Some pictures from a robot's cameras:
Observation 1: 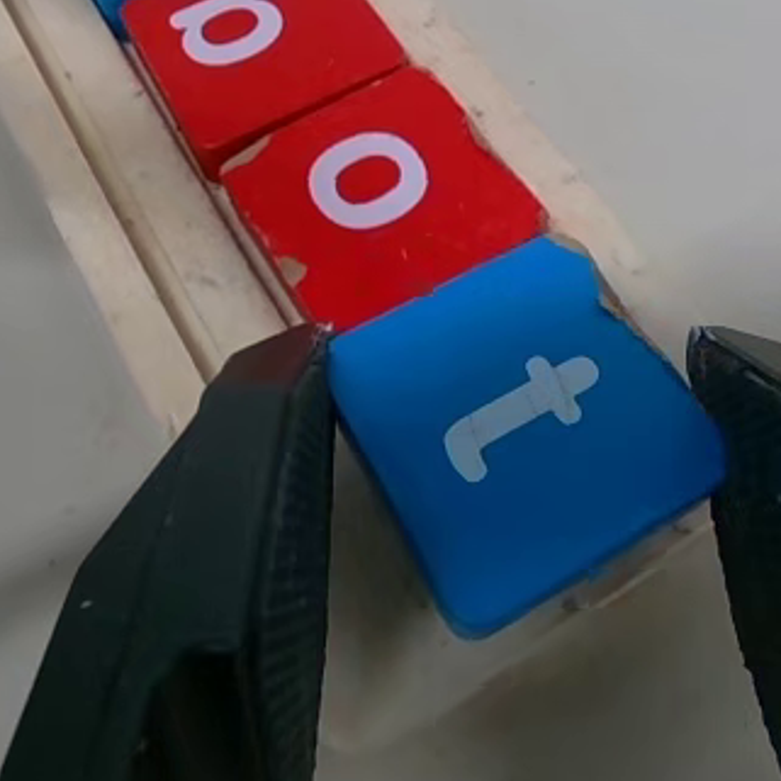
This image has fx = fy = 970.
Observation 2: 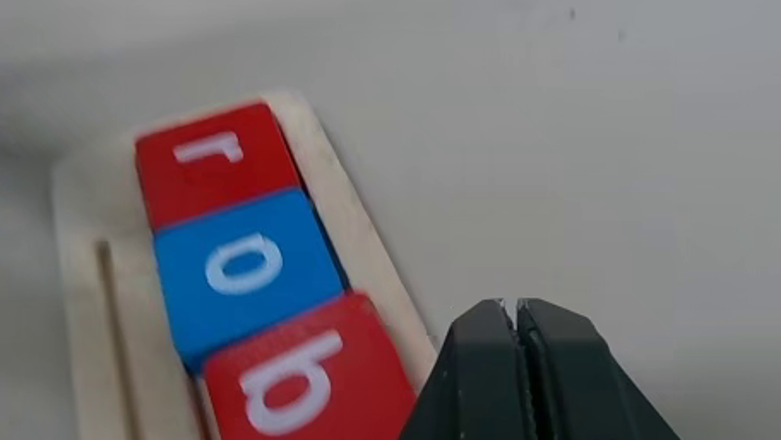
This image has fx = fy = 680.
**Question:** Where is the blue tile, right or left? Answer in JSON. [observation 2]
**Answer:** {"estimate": "left"}

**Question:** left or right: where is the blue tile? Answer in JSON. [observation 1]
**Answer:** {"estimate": "right"}

